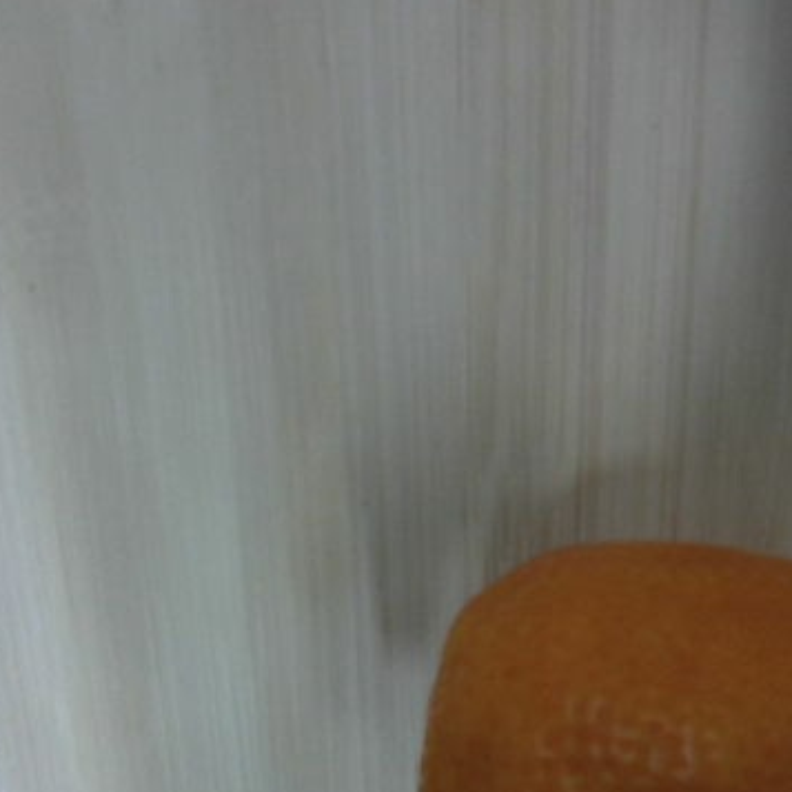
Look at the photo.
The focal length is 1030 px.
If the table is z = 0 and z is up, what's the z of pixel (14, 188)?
0 millimeters
